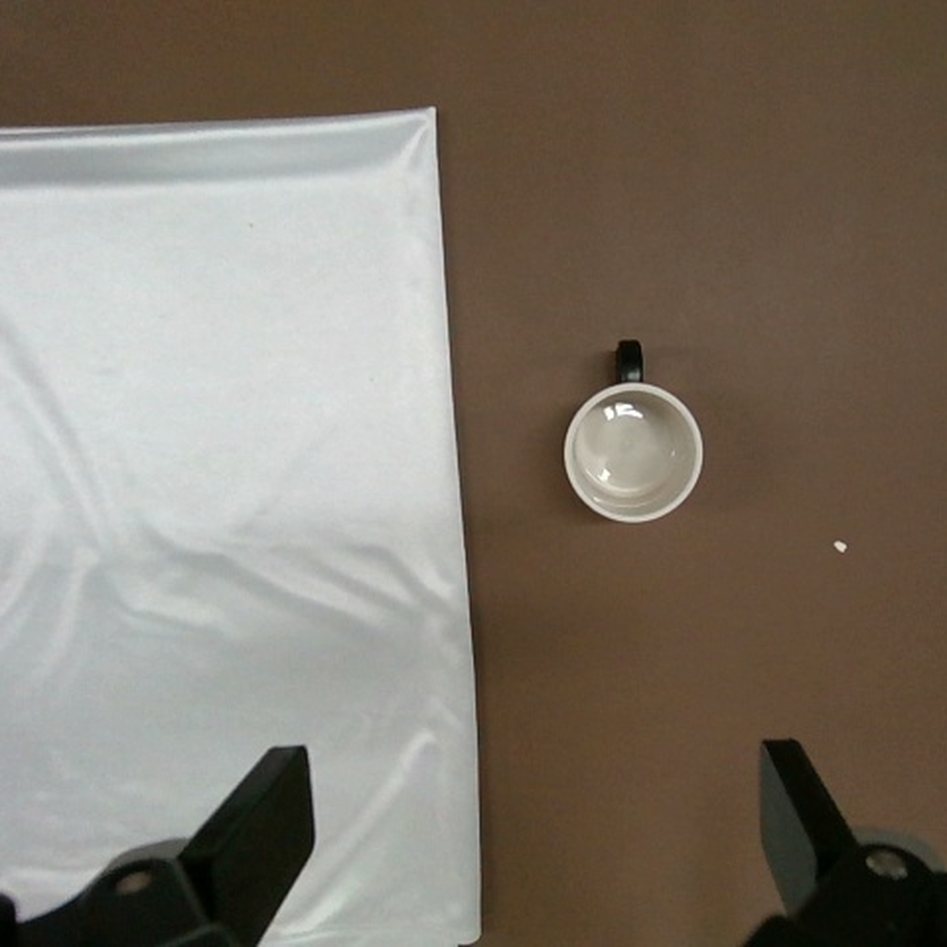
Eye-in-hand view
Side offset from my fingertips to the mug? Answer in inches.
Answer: 2.0 to the right
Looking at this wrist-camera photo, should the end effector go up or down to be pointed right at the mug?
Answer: up
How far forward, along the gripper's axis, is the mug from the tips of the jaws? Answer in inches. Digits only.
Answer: 17.3
